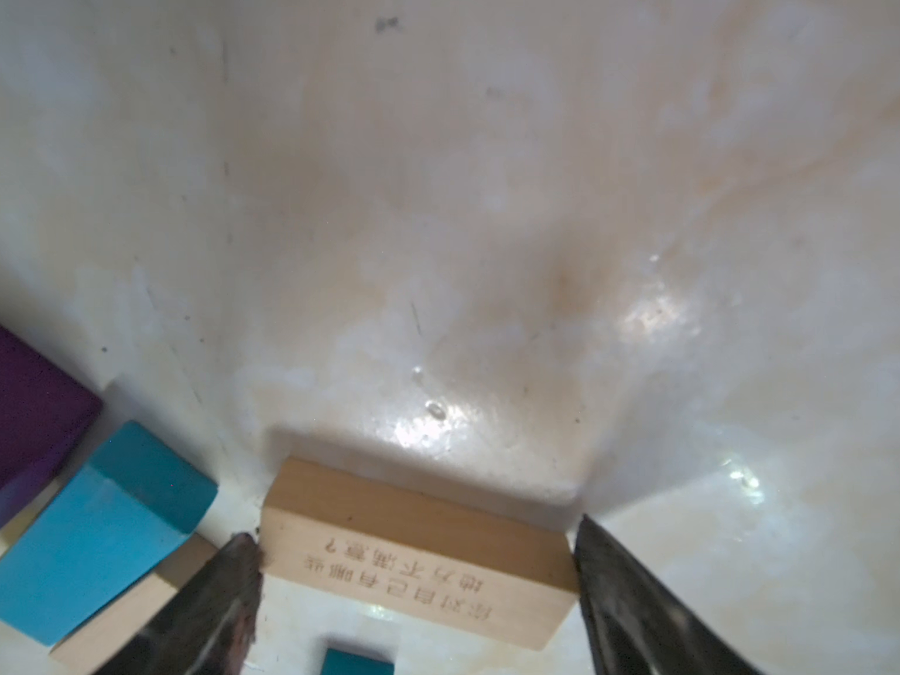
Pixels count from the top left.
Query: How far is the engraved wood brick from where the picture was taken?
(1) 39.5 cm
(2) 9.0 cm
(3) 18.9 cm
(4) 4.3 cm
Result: 2
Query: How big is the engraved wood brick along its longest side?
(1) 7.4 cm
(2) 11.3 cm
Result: 1
